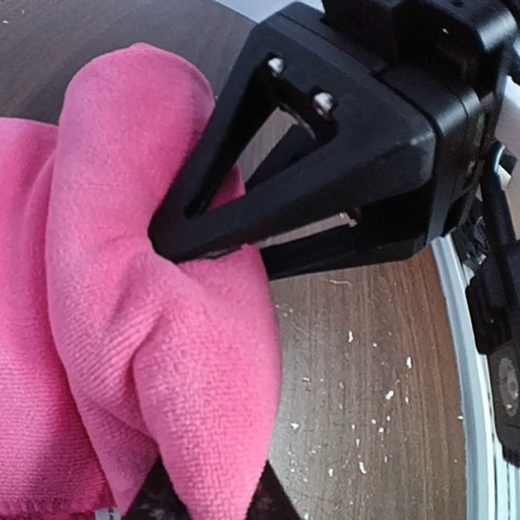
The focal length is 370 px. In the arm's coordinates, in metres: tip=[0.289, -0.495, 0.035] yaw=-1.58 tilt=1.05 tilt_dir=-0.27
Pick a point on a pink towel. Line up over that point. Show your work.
Pink towel: at (64, 356)
Where the gripper would land: (178, 463)
Gap right in the picture ≈ -0.043 m
Gap up in the picture ≈ 0.022 m
Picture right, in the arm's axes = (cos(yaw), sin(yaw)) = (cos(-1.58), sin(-1.58)) = (-0.009, -1.000)
Picture up, in the arm's axes = (-sin(yaw), cos(yaw)) = (1.000, -0.009)
Move = gap right × picture right + gap up × picture up = -0.043 × (-0.009, -1.000) + 0.022 × (1.000, -0.009) = (0.022, 0.043) m
Target = tip + move = (0.289, -0.495) + (0.022, 0.043) = (0.311, -0.452) m
Distance to move = √(0.022² + 0.043²) = 0.048 m
Lined up already (within 0.02 m)? 0.048 ≥ 0.02, so no
